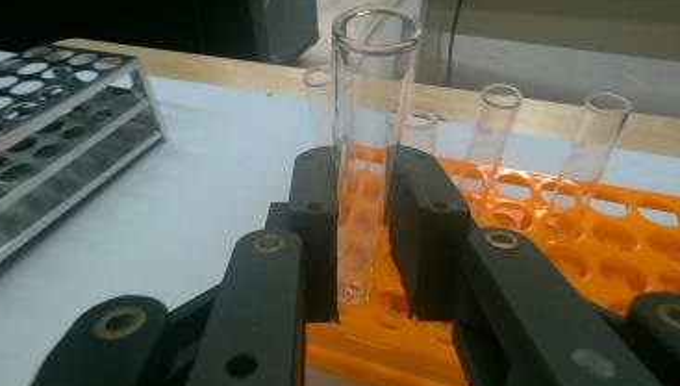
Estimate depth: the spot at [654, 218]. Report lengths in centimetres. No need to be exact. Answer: 24 centimeters.
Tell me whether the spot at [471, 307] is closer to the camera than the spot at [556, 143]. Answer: Yes.
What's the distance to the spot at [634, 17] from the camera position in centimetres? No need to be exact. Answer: 119 centimeters.
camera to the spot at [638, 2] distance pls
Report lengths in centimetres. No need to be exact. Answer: 116 centimeters.
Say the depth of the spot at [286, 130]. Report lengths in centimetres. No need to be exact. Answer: 35 centimeters.
